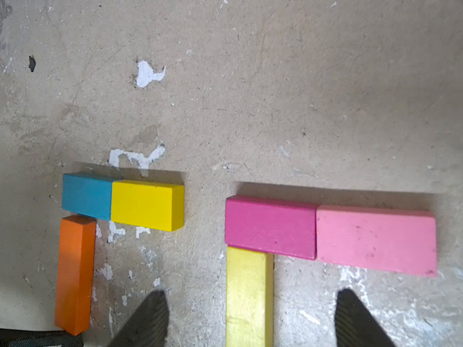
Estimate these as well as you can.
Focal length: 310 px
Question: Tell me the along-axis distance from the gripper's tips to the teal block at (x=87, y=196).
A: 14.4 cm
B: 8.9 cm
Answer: A: 14.4 cm

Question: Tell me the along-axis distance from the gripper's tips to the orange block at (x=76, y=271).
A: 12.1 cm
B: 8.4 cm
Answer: A: 12.1 cm

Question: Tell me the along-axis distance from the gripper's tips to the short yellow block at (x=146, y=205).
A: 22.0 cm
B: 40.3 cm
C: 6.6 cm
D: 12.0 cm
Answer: D: 12.0 cm

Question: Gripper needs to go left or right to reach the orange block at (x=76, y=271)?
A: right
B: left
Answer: B: left

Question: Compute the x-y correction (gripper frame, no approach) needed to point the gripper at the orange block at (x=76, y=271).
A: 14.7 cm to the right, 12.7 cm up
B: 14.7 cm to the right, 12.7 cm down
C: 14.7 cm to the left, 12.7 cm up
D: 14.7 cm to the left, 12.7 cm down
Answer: D: 14.7 cm to the left, 12.7 cm down

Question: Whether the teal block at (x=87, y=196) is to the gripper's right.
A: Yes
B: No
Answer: B: No

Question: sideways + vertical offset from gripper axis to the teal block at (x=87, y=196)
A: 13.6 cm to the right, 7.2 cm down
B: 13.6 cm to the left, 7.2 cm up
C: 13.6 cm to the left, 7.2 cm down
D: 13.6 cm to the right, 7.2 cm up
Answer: C: 13.6 cm to the left, 7.2 cm down

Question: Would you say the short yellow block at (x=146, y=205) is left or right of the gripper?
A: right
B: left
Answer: B: left

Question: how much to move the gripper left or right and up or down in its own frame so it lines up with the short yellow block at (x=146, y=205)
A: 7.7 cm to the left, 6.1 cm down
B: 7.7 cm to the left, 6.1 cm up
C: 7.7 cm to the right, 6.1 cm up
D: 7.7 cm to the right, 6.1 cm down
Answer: A: 7.7 cm to the left, 6.1 cm down

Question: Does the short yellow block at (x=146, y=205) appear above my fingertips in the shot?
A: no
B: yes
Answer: B: yes

